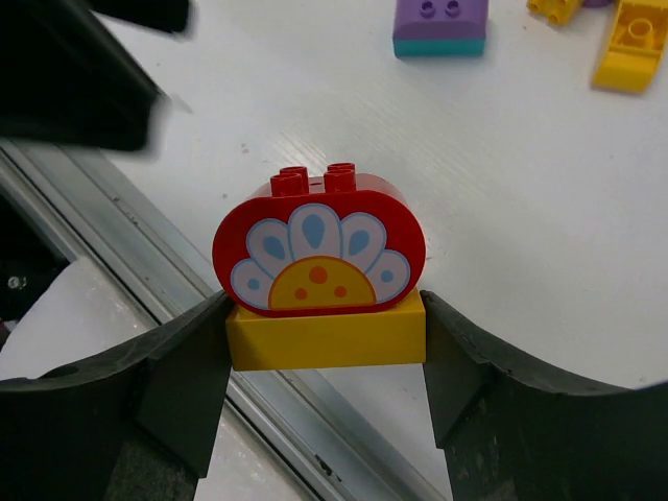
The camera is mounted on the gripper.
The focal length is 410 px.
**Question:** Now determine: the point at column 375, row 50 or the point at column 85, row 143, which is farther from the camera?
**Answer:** The point at column 375, row 50 is the more distant one.

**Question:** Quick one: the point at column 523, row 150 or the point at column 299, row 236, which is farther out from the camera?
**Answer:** The point at column 523, row 150 is the more distant one.

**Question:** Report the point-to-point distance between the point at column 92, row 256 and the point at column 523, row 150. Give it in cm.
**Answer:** That's roughly 34.5 centimeters.

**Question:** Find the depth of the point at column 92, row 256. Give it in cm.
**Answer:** About 33.8 centimeters.

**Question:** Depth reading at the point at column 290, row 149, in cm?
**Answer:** Close to 31.2 centimeters.

